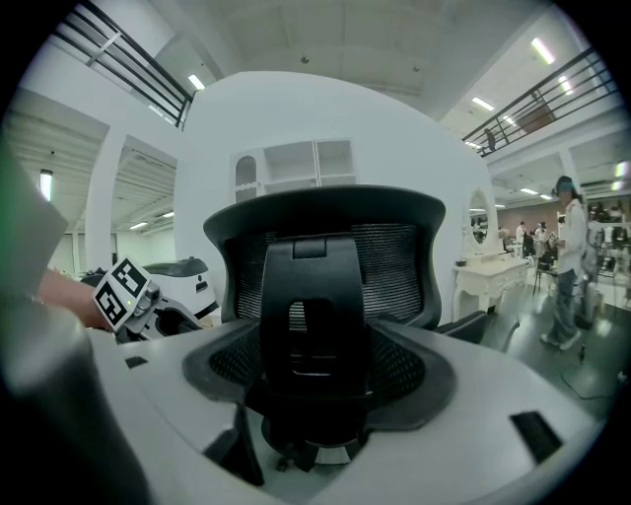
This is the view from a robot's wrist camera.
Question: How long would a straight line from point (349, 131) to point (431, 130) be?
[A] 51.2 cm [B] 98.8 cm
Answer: B

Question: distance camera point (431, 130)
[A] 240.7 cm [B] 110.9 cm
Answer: B

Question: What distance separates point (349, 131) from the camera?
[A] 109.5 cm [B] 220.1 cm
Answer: A

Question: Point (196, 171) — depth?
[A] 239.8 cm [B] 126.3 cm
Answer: B

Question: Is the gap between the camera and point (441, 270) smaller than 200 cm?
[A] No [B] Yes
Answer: B

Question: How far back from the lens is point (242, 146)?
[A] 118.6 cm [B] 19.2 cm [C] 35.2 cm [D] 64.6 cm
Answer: A

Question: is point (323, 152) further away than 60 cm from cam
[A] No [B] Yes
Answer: B

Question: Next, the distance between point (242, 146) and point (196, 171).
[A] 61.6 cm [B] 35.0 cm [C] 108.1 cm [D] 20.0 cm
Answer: A

